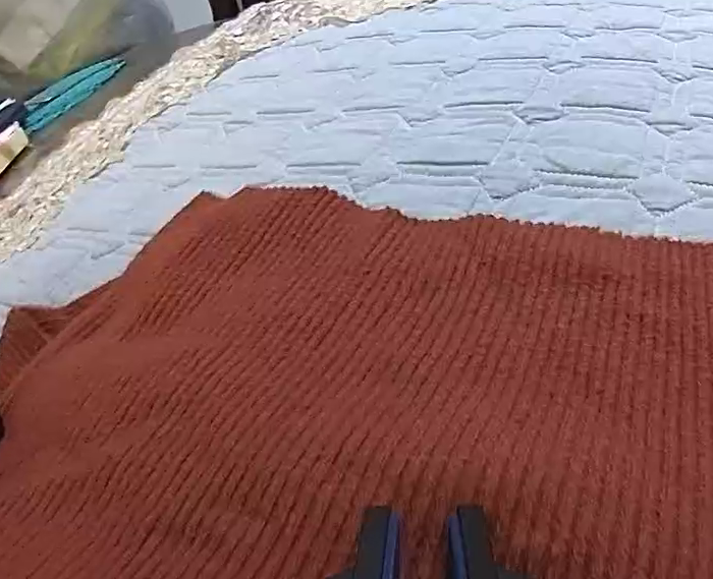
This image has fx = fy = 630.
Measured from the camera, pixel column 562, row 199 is 222 millimetres away.
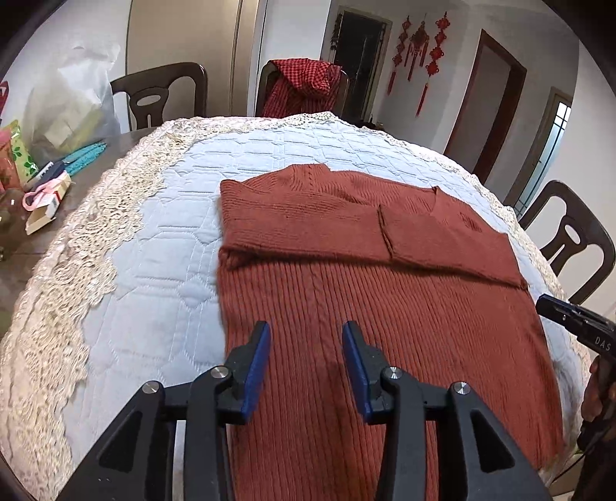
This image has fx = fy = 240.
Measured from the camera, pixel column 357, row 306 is 155 millimetres away.
